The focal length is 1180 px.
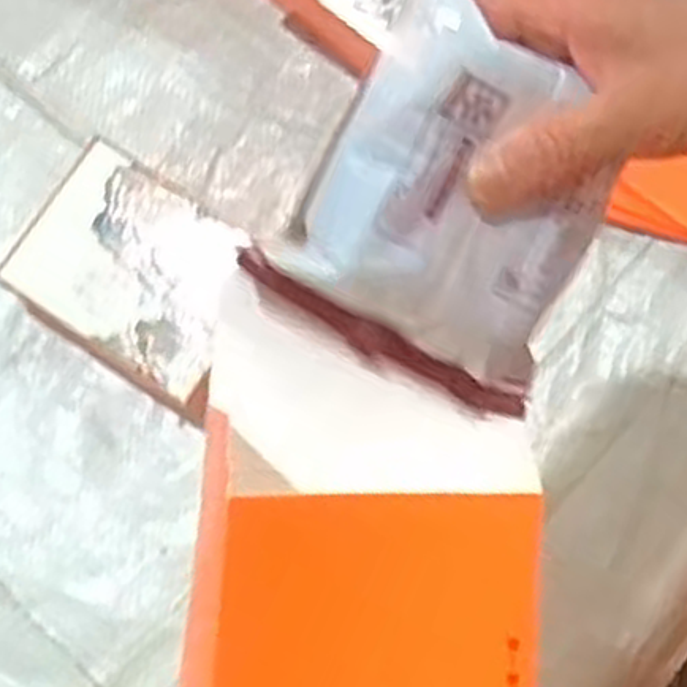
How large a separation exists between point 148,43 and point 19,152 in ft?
0.334

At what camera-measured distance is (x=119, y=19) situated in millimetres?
742

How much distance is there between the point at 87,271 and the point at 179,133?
4.41 inches

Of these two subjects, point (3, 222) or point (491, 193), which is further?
point (3, 222)

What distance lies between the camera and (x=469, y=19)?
33.0 cm

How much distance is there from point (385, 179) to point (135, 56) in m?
0.437

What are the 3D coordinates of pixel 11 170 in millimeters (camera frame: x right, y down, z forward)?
(-197, -105, 728)

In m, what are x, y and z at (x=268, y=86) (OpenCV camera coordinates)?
(-0.045, -0.157, 0.721)

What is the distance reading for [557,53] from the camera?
347 millimetres

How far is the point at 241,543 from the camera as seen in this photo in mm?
309

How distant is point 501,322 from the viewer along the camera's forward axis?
364 mm

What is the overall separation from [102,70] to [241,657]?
0.499 m

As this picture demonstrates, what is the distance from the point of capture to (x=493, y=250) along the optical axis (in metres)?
0.354

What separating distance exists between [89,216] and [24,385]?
0.109 m

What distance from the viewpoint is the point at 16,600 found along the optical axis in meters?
0.674

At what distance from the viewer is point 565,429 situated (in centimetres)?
65.5

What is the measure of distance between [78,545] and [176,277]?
0.518 ft

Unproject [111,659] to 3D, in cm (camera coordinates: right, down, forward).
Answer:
(-12.3, 17.0, 66.4)

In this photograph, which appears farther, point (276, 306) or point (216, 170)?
point (216, 170)

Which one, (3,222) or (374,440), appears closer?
(374,440)

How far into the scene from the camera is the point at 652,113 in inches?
12.91
